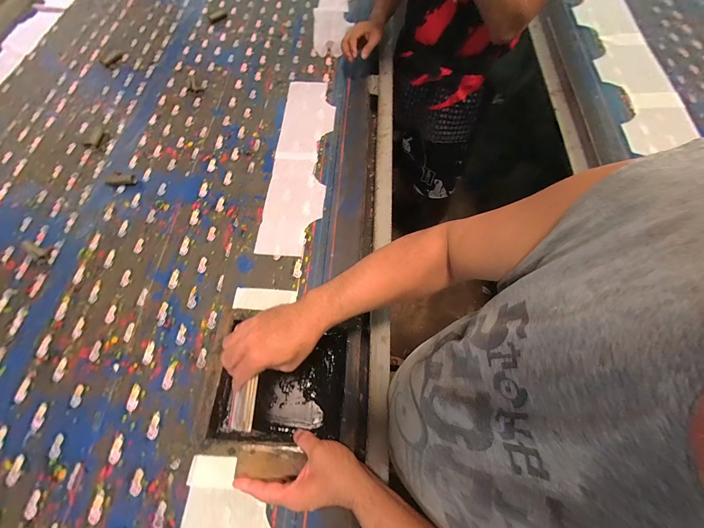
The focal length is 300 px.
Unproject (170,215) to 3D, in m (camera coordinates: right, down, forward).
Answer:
(-0.418, -0.111, 0.685)

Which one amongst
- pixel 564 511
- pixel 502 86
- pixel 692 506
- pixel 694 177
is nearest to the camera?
pixel 692 506

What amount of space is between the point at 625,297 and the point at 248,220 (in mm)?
642

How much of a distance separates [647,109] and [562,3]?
527mm

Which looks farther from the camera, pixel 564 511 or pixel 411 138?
pixel 411 138

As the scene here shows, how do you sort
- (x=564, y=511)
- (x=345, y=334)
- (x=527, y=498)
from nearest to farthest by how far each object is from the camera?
(x=564, y=511) < (x=527, y=498) < (x=345, y=334)

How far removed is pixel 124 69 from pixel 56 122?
266 mm

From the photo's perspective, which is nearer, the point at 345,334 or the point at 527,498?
the point at 527,498

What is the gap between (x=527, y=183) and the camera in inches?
56.39

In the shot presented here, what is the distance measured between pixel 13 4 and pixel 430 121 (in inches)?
69.80

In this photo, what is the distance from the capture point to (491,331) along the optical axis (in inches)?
12.11

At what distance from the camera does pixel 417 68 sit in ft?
3.06

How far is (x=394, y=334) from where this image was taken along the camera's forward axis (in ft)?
5.06

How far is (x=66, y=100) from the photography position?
2.857 feet

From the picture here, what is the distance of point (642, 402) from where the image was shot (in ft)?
0.61

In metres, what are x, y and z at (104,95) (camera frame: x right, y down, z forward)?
(-0.729, -0.497, 0.877)

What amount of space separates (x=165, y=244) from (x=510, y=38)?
0.96m

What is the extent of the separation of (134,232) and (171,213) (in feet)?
0.28

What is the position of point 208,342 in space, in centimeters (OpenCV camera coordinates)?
(-26.9, 14.8, 55.9)

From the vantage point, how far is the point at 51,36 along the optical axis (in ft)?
3.33

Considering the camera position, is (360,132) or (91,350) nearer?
(91,350)

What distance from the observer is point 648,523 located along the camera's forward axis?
7.09 inches

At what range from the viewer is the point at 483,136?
3.633 feet
